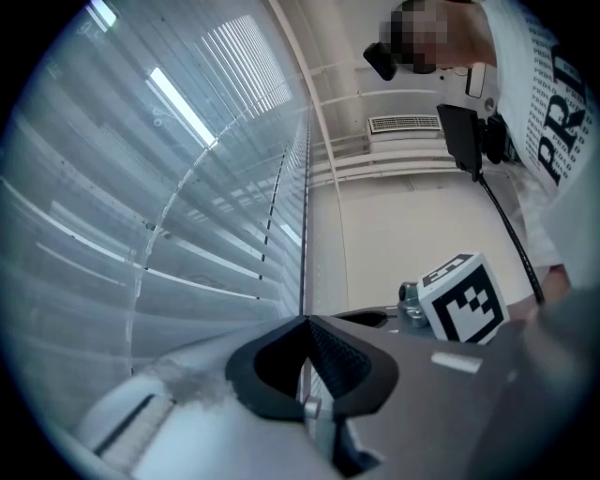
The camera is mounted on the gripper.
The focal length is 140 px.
Q1. Ranking the spot at pixel (384, 139) and the spot at pixel (383, 206) by distance from the camera, which comes out farther?
A1. The spot at pixel (383, 206)

Q2. How distant is the spot at pixel (331, 142) from the spot at pixel (359, 280)?
A2. Roughly 155 centimetres

Q3. How distant is the spot at pixel (383, 206) from the spot at pixel (385, 163)?
A3. Roughly 51 centimetres

Q4. I'd like the distance from the camera to the spot at pixel (331, 142).
A4. Roughly 143 centimetres

